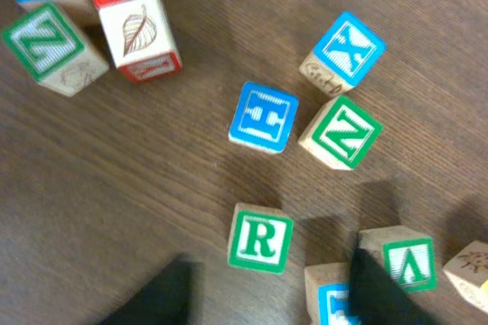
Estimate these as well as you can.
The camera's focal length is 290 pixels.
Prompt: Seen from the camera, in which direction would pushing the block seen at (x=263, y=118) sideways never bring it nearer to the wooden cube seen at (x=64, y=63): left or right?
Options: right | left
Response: right

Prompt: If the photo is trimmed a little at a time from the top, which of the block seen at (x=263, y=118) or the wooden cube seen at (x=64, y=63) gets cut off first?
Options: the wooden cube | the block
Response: the wooden cube

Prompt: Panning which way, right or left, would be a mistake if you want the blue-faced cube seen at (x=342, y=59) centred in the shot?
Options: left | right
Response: left

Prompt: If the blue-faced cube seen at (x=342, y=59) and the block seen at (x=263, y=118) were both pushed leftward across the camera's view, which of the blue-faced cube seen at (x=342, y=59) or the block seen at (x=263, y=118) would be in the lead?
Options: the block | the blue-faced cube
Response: the block

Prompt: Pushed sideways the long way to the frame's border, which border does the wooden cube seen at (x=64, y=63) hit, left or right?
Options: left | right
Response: right

